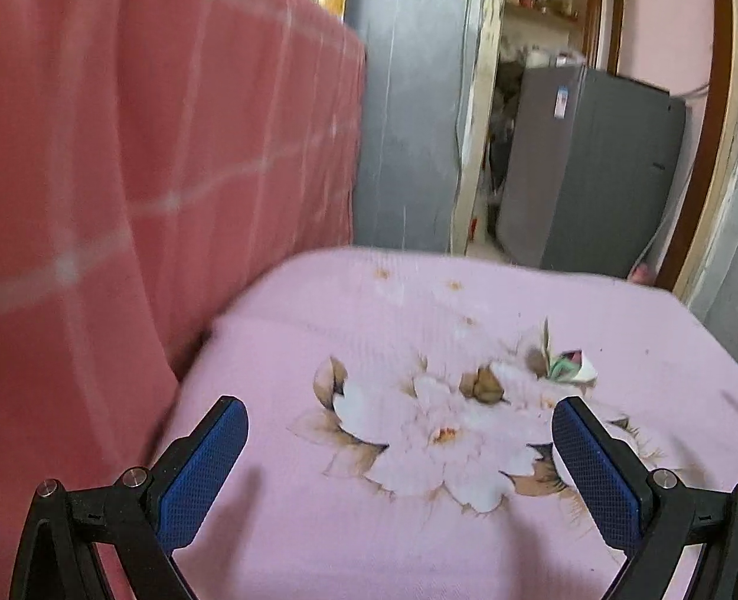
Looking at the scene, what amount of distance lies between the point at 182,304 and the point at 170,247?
0.144ft

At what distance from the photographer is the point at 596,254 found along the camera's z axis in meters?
1.091

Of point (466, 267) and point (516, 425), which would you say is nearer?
point (516, 425)

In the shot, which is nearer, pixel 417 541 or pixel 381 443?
pixel 417 541

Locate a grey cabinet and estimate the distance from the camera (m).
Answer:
(590,170), 0.934 m

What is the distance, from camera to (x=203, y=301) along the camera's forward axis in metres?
0.224

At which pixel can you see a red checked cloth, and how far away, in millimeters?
[100,164], 84 millimeters

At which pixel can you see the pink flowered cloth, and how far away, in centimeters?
[395, 560], 11.0 centimeters

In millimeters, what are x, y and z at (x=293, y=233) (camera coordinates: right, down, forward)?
(-80, -69, 369)

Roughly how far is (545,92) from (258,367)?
1.300m

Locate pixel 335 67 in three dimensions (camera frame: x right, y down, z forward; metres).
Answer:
(-0.042, -0.257, 0.341)

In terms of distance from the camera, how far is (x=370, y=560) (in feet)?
0.360

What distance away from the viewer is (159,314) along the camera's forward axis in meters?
0.172

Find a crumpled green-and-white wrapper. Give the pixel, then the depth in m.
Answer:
[569, 365], 0.217 m

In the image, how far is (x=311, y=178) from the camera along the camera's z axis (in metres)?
0.373

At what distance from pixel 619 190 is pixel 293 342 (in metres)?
1.208

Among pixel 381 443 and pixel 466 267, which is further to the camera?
pixel 466 267

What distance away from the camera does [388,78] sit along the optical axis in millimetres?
578

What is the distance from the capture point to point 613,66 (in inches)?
48.05

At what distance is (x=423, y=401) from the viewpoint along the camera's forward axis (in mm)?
184

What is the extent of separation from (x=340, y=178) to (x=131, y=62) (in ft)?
1.458
